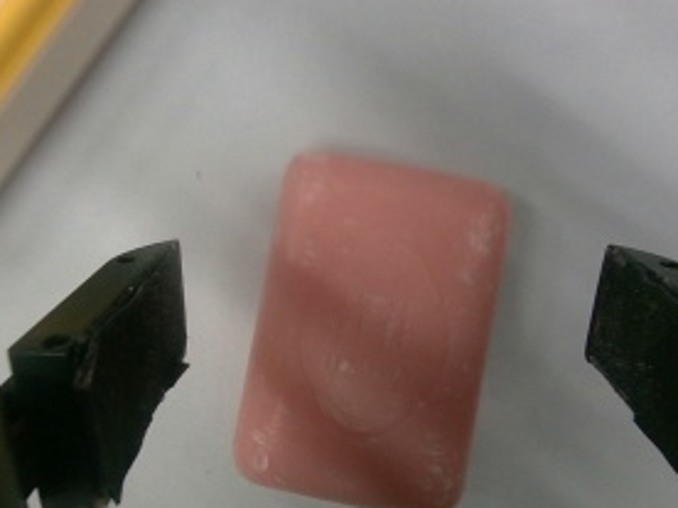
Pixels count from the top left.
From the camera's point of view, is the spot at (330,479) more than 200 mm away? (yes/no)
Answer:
No.
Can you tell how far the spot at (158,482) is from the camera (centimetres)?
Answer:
It's roughly 14.6 cm from the lens.
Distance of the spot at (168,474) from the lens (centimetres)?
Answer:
14.6 cm, roughly.
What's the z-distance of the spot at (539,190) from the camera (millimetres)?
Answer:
Depth: 147 mm.
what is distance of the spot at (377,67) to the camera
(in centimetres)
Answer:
The spot at (377,67) sits about 14.6 cm away.
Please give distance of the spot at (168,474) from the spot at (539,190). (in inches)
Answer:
Estimated: 5.1 in.
